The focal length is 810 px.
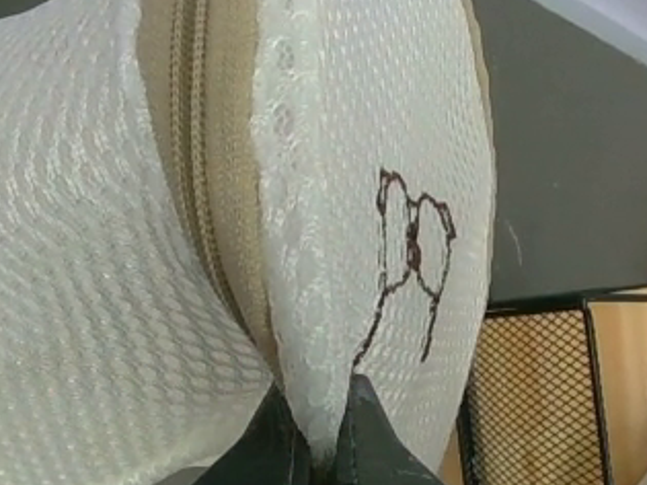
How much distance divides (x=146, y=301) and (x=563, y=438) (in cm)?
31.2

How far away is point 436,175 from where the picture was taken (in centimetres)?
17.8

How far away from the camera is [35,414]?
16.3cm

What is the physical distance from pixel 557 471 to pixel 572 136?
0.351 m

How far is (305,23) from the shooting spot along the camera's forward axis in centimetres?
12.4

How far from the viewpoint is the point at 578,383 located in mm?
409

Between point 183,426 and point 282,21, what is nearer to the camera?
point 282,21

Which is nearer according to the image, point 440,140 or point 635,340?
point 440,140

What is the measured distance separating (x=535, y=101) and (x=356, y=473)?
0.603m

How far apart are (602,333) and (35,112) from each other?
0.347 m

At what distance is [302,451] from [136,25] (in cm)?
7.8

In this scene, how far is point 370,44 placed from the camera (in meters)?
0.147

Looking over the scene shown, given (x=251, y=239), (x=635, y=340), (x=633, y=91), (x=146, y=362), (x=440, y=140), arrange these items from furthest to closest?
(x=633, y=91) → (x=635, y=340) → (x=440, y=140) → (x=146, y=362) → (x=251, y=239)

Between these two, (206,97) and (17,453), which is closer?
(206,97)

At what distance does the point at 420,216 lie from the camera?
0.556 ft

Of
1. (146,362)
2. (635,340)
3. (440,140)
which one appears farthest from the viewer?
(635,340)

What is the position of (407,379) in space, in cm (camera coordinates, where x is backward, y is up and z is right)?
(-16.5, -2.8, 1.7)

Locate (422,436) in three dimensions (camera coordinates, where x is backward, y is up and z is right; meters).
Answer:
(-0.173, -0.042, 0.021)

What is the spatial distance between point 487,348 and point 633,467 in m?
0.114

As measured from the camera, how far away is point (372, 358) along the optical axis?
147 millimetres

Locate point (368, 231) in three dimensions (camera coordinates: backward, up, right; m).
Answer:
(-0.146, 0.002, 0.008)

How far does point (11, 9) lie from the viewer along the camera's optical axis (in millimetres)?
476

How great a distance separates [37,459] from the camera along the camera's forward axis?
0.169 metres
